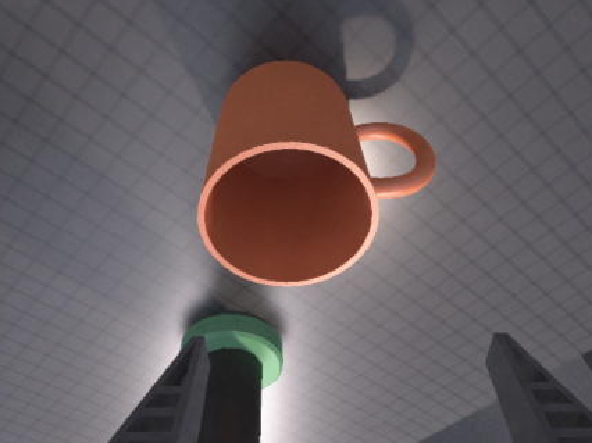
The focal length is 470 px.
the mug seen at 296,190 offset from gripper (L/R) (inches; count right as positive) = -0.6
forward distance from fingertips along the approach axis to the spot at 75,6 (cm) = 18.3
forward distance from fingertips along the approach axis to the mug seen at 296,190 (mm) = 173
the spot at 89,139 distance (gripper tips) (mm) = 238
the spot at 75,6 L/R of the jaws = left
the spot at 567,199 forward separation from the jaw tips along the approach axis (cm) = 20.2
